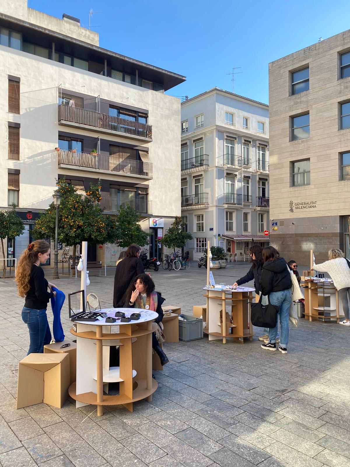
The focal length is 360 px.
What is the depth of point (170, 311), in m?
7.238
